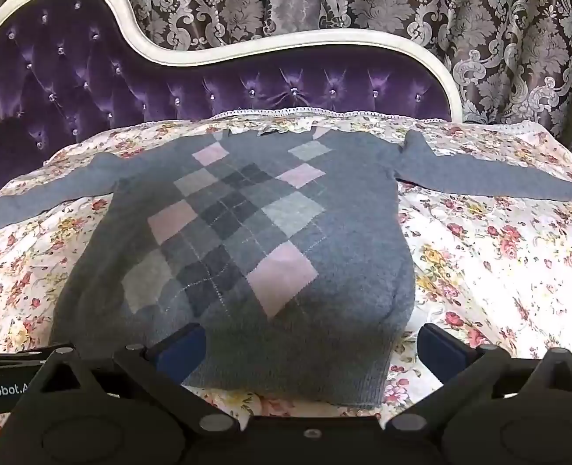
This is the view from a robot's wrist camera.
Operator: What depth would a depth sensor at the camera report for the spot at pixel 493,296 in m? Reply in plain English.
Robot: The distance from the camera to the spot at pixel 493,296 is 0.291 m.
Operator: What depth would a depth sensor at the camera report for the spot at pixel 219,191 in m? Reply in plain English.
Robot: The distance from the camera to the spot at pixel 219,191 is 0.398 m.
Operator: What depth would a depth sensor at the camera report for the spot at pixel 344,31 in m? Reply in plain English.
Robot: The distance from the camera to the spot at pixel 344,31 is 0.625 m.
